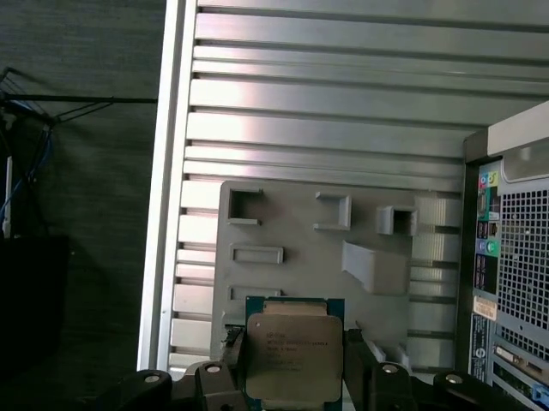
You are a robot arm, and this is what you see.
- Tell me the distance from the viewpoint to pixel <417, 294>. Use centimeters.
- It's 38.3 cm away.
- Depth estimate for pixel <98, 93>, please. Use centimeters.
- Roughly 126.9 cm.
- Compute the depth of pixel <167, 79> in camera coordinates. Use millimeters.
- Estimated at 396 mm.
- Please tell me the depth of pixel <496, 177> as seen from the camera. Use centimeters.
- Somewhere near 33.6 cm.
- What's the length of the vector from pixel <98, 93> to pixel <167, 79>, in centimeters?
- roughly 106.2 cm
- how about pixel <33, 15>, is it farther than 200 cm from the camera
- No.
